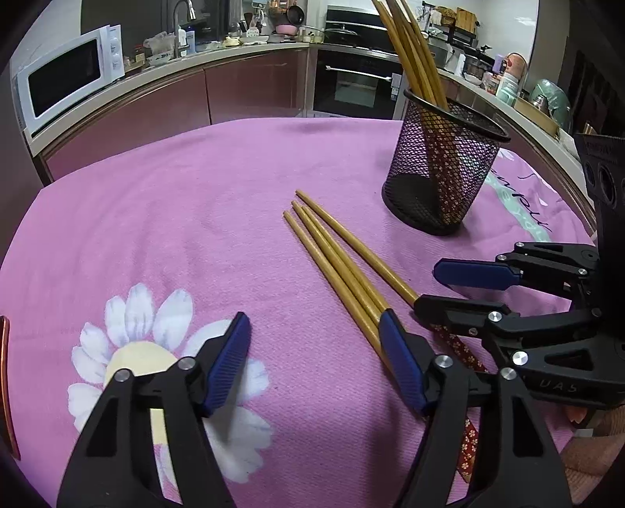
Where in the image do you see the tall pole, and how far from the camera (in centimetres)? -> Not found
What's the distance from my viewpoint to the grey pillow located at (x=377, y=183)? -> Not visible
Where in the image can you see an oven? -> (x=356, y=82)
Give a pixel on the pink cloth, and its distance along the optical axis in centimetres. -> (x=195, y=219), 16 centimetres
